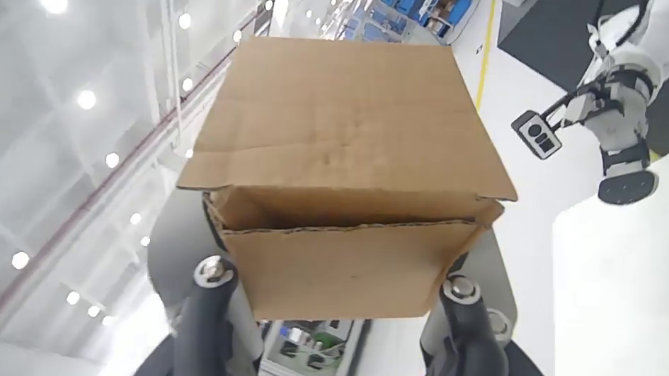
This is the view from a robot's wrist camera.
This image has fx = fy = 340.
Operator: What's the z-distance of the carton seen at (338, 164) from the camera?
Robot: Depth: 3.5 in.
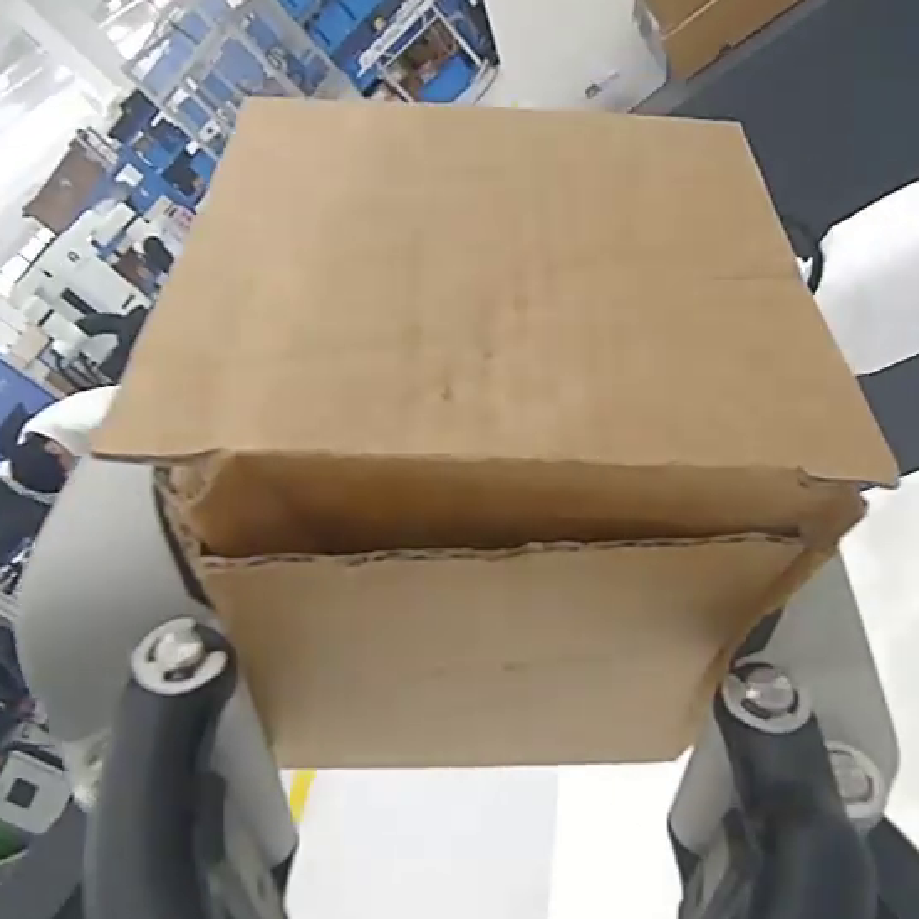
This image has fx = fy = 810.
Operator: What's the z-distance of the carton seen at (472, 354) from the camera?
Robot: Depth: 3.6 in.
